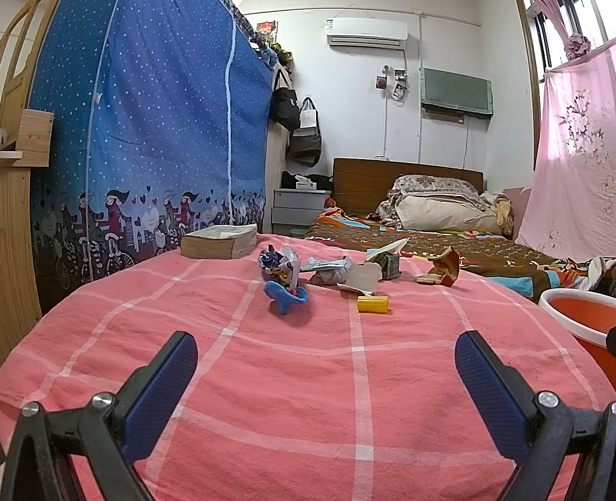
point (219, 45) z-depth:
1.10 m
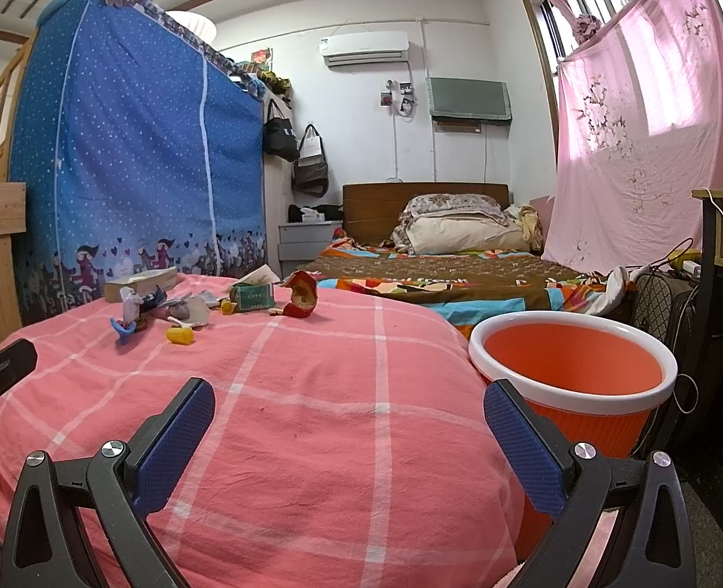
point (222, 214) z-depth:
1.41 m
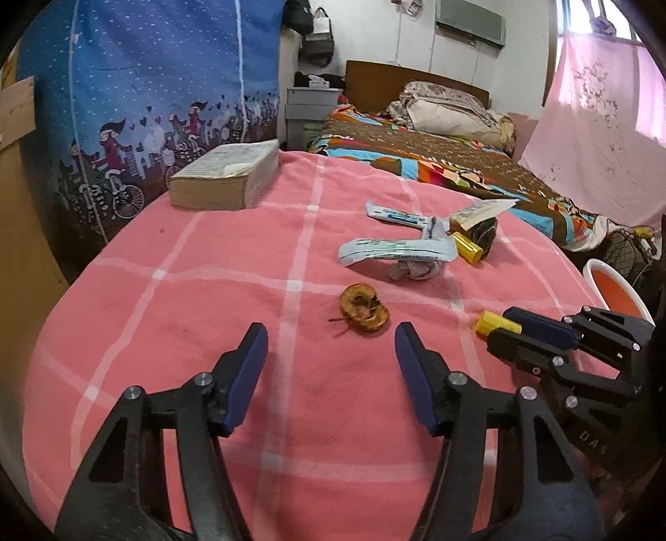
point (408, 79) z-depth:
1.78 m
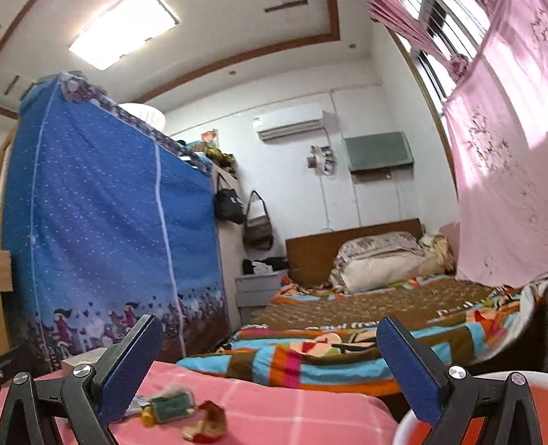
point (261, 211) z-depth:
2.77 m
